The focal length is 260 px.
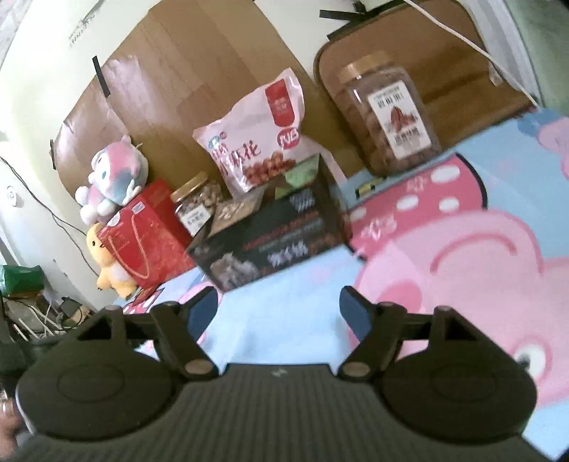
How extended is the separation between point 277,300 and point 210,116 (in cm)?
40.0

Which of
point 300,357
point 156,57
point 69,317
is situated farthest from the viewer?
point 69,317

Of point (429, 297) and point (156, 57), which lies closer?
point (429, 297)

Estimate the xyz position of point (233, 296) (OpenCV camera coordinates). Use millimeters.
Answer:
(-59, 88, 336)

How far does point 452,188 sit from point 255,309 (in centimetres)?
25.7

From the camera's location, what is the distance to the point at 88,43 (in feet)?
1.37

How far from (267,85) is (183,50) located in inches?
7.81

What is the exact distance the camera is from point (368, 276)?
22.4cm

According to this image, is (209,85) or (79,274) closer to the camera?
(209,85)

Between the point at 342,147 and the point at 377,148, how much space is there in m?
0.15

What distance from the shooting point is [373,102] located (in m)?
0.30

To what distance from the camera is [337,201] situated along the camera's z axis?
0.30 meters

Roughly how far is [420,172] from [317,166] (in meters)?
0.14

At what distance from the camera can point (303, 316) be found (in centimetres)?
23.3

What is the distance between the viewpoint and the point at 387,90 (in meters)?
0.29

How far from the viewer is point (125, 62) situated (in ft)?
1.45

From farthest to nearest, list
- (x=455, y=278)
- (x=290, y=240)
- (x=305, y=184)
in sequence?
(x=290, y=240)
(x=305, y=184)
(x=455, y=278)

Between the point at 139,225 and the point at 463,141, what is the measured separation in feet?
1.97

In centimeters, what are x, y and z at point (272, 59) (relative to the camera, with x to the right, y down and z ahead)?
(-1.2, -31.9, 42.5)

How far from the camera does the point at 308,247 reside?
0.981 feet

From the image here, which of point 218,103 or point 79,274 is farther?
point 79,274

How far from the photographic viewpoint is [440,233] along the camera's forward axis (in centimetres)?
20.7

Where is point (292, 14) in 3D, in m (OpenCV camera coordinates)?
(0.026, -0.399, 0.374)
